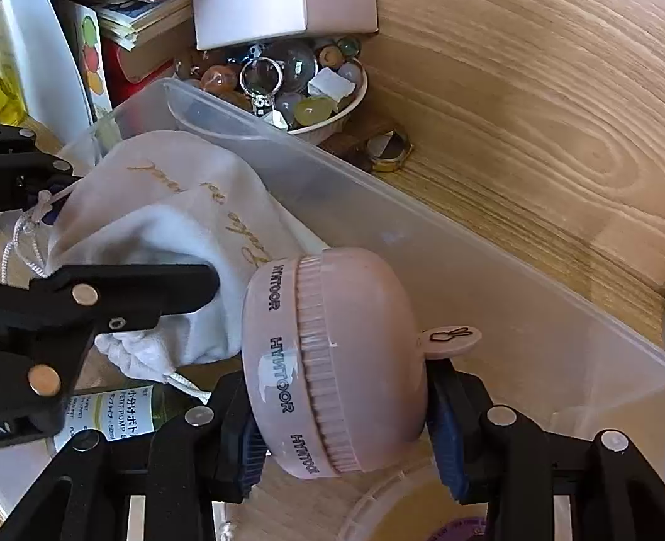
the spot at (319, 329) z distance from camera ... 80 mm
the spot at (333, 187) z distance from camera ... 141 mm
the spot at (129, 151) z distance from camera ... 127 mm
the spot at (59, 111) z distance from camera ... 205 mm
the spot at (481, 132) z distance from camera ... 208 mm
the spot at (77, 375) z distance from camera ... 75 mm
